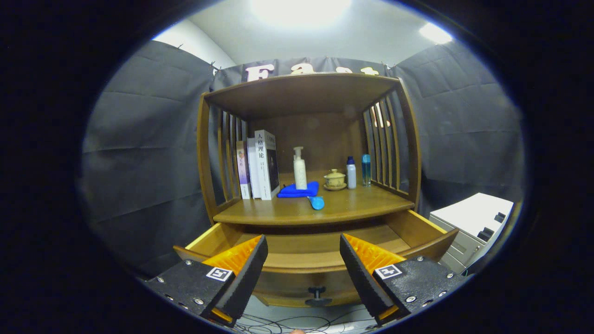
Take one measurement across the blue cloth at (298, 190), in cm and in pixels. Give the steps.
True span ≈ 13.6 cm
Endpoints: (279, 192), (318, 188)
Apparent span = sqrt((318 - 279)^2 + (192 - 188)^2) = 39 px
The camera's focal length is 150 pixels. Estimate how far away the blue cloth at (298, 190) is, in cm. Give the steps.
Distance = focal length * true span / apparent span = 150 * 13.6 / 39 = 52.3 cm
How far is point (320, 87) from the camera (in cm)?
35.1
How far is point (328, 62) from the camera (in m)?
1.016
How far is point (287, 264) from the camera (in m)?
0.290
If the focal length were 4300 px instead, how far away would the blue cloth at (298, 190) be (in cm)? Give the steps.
Distance = focal length * true span / apparent span = 4300 * 13.6 / 39 = 1499.5 cm
